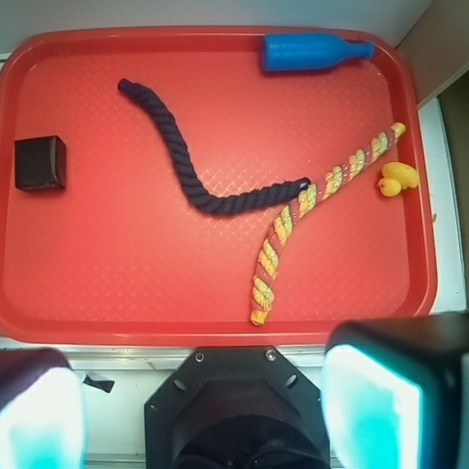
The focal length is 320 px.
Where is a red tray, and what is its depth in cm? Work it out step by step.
Pixel: (106, 274)
Edge pixels: (204, 27), (207, 345)
Span in the image = √((207 − 204)² + (345 − 27)²) = 318 px
True span ≈ 29.6 cm
Distance = focal length × true span / span in the image = 320 × 29.6 / 318 = 29.8 cm
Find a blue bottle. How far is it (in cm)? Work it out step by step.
Pixel: (310, 51)
Edge pixels: (318, 33), (318, 69)
Span in the image = 69 − 33 = 36 px
True span ≈ 3.3 cm
Distance = focal length × true span / span in the image = 320 × 3.3 / 36 = 29.3 cm
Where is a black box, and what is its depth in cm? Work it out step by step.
Pixel: (40, 162)
Edge pixels: (40, 138), (40, 190)
Span in the image = 190 − 138 = 52 px
True span ≈ 4.6 cm
Distance = focal length × true span / span in the image = 320 × 4.6 / 52 = 28.3 cm
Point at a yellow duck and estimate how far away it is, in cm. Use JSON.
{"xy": [396, 180], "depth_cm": 28.5}
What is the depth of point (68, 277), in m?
0.288
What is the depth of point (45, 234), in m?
0.291
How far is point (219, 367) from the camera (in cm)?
26.4
